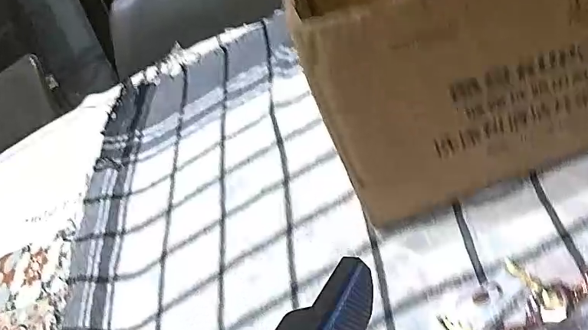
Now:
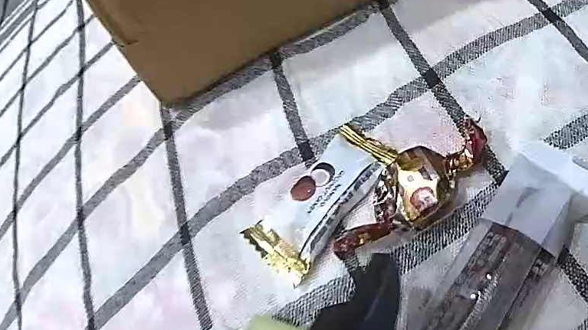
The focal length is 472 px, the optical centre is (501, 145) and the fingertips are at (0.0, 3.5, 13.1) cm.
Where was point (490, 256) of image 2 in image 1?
out of view
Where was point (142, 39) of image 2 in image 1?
[372, 185]
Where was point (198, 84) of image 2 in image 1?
[399, 216]
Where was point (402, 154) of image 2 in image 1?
[545, 284]
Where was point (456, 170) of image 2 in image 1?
[578, 297]
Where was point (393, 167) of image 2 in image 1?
[540, 292]
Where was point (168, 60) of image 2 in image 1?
[385, 200]
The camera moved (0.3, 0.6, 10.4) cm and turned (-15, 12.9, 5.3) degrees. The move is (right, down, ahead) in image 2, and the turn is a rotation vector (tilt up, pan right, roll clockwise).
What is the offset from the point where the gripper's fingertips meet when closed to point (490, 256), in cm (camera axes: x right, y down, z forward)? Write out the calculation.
Match in image 1: out of view, so can't triangulate
Estimated depth: about 13.2 cm
Right of the camera = (x - centre x) * depth / focal length = (490 - 501) * 13.2 / 472 = -0.3 cm
Down from the camera = (y - centre y) * depth / focal length = (256 - 145) * 13.2 / 472 = 3.1 cm
Offset = (right, down, depth) - fingertips = (-0.3, 3.1, 13.2) - (0.0, 3.5, 13.1) = (-0.3, -0.4, 0.1) cm
Between the fingers? yes
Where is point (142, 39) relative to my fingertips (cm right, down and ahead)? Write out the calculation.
Match in image 1: (372, 185)
Lens distortion: too large to triangulate
Estimated depth: about 13.6 cm
Right of the camera: about -13.5 cm
Down from the camera: about -4.0 cm
Offset = (right, down, depth) - fingertips = (-13.5, -4.0, 13.6) - (0.0, 3.5, 13.1) = (-13.5, -7.5, 0.5) cm
Between the fingers? no
